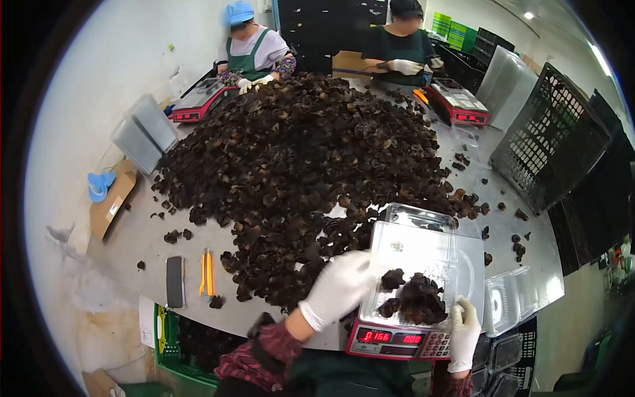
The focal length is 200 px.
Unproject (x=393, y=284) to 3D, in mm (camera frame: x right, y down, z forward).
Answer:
(108, 140, 351)

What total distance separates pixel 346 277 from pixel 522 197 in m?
0.91

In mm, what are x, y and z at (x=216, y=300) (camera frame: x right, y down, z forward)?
(-312, 241, 429)

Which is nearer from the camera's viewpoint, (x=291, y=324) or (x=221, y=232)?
(x=291, y=324)

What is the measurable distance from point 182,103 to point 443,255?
1391mm

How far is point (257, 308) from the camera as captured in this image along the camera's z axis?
439 millimetres

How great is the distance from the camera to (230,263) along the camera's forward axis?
19.30 inches

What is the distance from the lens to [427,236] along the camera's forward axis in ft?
1.42

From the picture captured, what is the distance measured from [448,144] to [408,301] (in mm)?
729

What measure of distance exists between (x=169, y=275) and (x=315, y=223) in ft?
1.65

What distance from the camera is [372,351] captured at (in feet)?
1.18

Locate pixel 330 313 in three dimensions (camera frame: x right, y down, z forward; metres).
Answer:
(-0.008, 0.156, 0.275)

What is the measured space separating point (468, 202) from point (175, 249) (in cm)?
99.5

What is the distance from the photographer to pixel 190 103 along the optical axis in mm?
803

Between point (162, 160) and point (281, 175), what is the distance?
0.73m

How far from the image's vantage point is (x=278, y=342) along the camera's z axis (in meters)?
0.27

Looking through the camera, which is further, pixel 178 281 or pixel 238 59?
pixel 238 59

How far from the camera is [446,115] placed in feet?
2.88

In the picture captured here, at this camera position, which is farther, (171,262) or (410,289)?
(171,262)

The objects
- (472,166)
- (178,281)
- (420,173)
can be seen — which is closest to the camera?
(178,281)

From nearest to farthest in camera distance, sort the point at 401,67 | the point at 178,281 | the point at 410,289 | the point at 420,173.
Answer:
1. the point at 410,289
2. the point at 178,281
3. the point at 420,173
4. the point at 401,67

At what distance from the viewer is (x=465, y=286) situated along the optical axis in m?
0.37

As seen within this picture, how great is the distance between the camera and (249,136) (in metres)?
0.57
